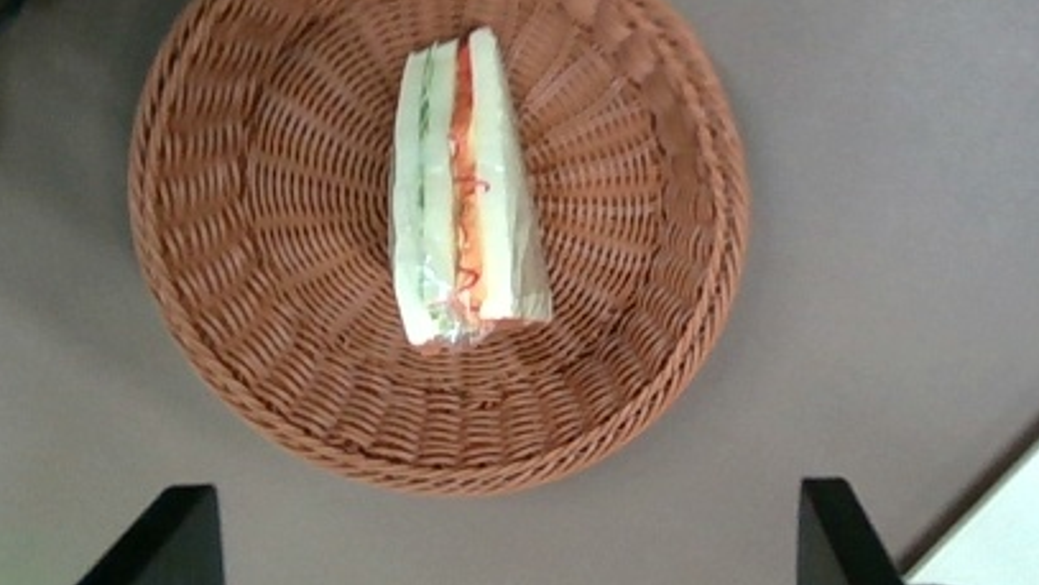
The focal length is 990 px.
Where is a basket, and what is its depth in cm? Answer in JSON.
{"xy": [251, 282], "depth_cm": 51.4}
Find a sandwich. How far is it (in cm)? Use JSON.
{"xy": [463, 192], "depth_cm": 43.0}
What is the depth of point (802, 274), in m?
0.53
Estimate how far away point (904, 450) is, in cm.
55.1
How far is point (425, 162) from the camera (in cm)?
44.4
